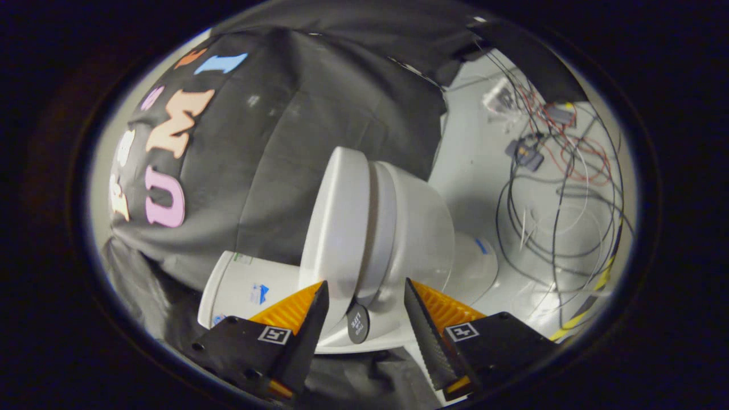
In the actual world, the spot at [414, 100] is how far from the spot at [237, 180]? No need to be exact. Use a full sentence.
The distance separating the spot at [414, 100] and the spot at [237, 180] is roughly 85 cm.

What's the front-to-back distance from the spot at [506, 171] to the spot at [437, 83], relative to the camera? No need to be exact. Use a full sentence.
The difference in camera distance, the spot at [437, 83] minus the spot at [506, 171], is 34 cm.

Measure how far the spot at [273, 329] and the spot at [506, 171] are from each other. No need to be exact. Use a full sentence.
The segment joining the spot at [273, 329] and the spot at [506, 171] has a length of 53 cm.

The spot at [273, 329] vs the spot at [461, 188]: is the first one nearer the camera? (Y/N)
Y

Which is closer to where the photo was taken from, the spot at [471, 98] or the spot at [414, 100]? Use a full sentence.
Weighing the spot at [471, 98] against the spot at [414, 100] for camera distance, the nearer is the spot at [471, 98].

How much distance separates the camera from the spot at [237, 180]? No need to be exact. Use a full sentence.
The spot at [237, 180] appears at a camera distance of 60 cm.

